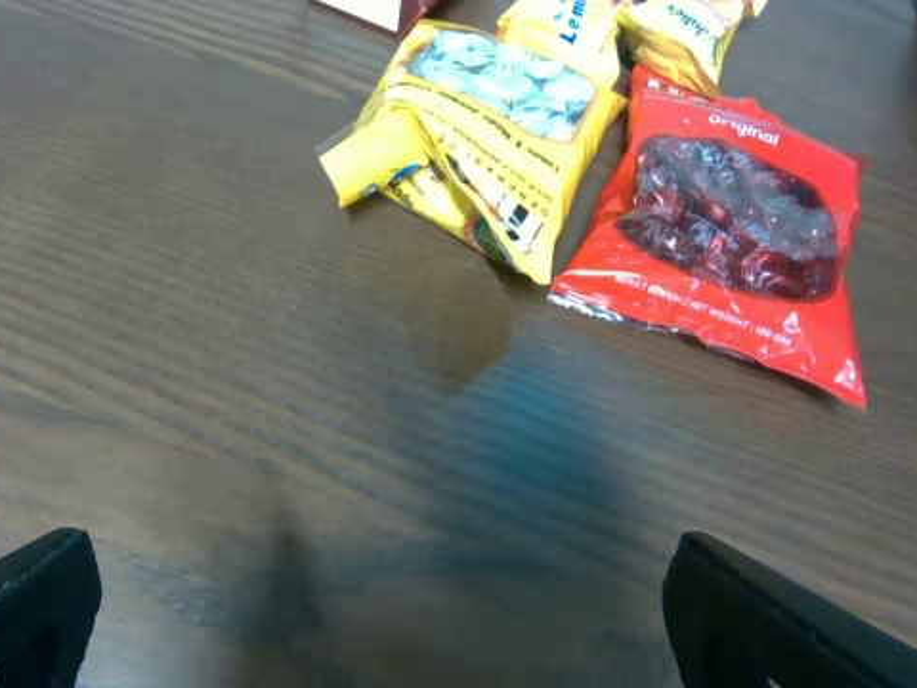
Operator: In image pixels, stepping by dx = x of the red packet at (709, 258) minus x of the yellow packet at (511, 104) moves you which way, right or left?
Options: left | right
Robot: right
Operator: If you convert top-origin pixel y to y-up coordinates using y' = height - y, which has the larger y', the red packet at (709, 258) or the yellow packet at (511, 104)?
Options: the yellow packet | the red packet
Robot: the yellow packet
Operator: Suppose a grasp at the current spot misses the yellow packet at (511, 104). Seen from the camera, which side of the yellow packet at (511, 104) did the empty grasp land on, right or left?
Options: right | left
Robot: left
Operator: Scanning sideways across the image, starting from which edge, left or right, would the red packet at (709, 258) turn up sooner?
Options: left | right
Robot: right
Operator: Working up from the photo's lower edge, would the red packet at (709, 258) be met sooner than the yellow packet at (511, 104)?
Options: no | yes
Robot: yes
